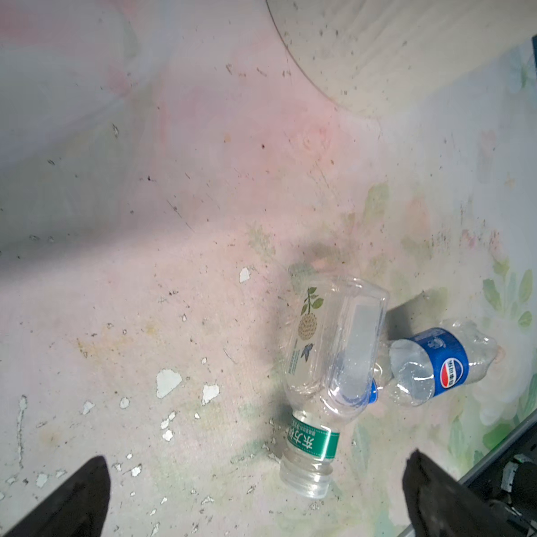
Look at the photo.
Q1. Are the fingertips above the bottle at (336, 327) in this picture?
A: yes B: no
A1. B

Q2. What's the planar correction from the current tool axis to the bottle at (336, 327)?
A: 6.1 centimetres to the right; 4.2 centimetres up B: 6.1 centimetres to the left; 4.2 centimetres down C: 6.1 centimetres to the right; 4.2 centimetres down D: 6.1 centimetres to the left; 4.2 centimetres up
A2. C

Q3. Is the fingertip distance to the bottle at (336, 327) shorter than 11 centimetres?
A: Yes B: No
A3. B

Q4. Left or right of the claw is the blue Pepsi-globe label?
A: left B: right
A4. B

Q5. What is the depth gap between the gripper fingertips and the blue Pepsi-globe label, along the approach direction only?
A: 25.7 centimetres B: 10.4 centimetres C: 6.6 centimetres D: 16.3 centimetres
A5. D

